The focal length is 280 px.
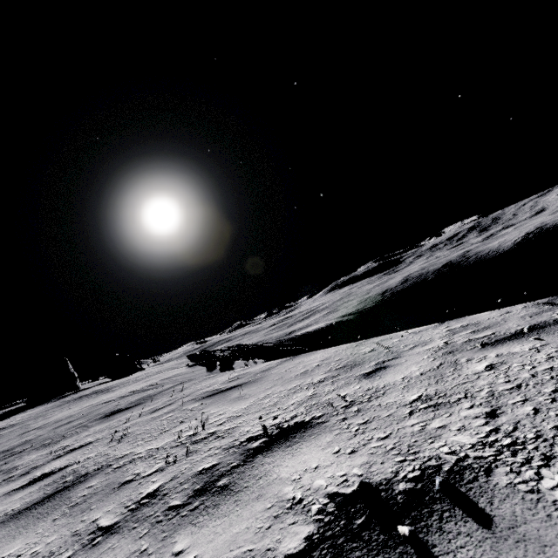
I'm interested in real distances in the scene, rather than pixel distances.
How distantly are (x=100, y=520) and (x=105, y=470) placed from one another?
108 centimetres

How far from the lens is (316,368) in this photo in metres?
4.06

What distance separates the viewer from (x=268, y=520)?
1093 mm

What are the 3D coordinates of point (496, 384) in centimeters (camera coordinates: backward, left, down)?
(-156, -122, 59)

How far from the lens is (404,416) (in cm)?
155

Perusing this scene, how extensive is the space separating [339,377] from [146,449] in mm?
2110

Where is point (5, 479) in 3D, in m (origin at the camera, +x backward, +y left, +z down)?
(-3.99, 3.91, 2.86)

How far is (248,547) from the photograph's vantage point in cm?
100

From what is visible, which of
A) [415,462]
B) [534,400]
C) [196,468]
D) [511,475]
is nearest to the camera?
[511,475]

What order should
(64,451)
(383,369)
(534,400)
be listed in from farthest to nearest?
(64,451) → (383,369) → (534,400)

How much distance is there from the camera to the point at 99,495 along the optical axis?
2.01 m

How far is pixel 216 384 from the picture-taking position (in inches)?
220

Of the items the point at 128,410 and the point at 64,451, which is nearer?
the point at 64,451

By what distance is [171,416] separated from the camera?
13.6ft

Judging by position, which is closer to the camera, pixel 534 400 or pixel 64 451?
pixel 534 400

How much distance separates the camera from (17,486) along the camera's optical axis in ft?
10.8

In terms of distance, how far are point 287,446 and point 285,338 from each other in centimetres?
5503

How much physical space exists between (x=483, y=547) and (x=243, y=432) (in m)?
1.82

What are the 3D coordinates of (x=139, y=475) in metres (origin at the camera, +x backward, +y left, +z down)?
(-2.09, 1.04, 1.47)

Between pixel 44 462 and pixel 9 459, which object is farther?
pixel 9 459

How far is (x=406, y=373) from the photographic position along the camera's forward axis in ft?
7.78

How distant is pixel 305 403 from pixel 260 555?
160 centimetres

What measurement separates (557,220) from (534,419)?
96.6 m
